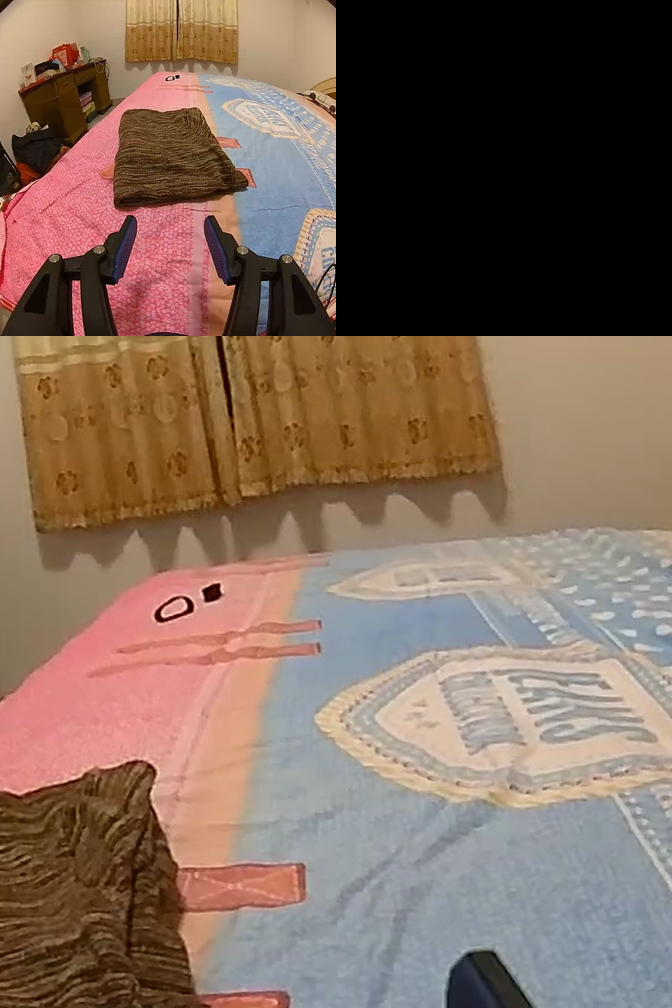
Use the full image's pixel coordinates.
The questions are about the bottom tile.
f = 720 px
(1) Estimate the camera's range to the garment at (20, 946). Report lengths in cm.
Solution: 28.7 cm.
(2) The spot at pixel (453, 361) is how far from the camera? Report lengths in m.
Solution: 2.096 m.
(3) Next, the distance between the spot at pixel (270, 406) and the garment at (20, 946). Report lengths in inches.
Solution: 80.5 in.
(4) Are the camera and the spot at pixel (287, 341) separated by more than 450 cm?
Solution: No.
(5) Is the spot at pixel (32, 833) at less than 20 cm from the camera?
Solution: No.
